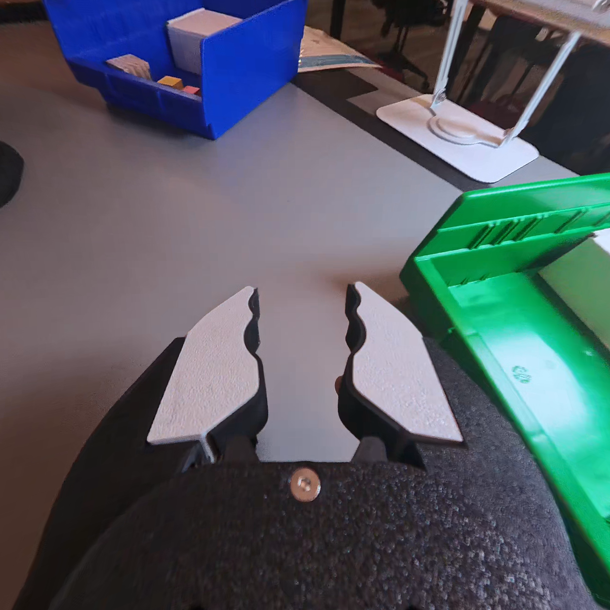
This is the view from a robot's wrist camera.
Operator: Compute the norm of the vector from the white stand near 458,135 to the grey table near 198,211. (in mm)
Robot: 401
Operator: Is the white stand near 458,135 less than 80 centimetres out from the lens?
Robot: Yes
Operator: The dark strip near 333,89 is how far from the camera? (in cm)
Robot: 45.9
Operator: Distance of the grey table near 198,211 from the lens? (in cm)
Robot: 27.8
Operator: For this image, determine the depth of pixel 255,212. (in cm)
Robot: 28.4
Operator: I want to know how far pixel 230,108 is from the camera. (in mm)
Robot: 345
